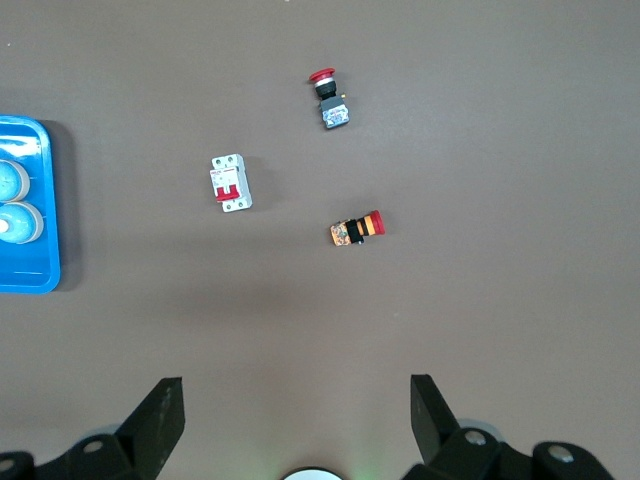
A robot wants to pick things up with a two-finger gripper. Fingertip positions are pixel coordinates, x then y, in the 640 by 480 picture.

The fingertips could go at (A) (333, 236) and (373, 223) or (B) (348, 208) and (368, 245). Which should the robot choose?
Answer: B

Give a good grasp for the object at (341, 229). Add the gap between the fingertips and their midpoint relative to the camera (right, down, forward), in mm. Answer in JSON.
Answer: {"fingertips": [[350, 211], [363, 246]], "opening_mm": 58, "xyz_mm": [53, -19, 590]}

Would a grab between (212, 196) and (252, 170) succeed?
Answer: Yes

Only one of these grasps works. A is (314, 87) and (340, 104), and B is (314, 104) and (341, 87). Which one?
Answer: B

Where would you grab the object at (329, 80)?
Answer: [[313, 106], [347, 93]]

